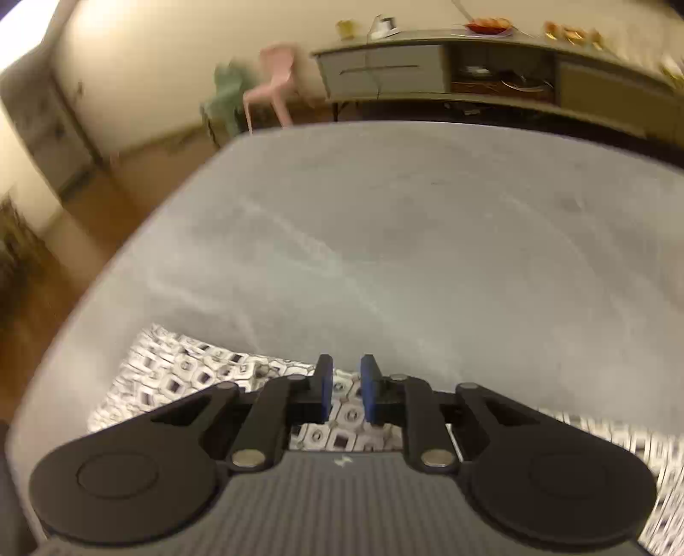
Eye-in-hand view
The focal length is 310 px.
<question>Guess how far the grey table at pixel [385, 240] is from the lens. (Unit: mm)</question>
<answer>264</answer>
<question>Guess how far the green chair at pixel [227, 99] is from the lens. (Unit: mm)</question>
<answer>1826</answer>
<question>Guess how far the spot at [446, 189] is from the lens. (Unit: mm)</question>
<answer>287</answer>
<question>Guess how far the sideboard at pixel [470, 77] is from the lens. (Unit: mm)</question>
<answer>1179</answer>
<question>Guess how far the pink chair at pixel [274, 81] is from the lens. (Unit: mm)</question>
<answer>1746</answer>
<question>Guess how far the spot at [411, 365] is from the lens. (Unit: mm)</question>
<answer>189</answer>
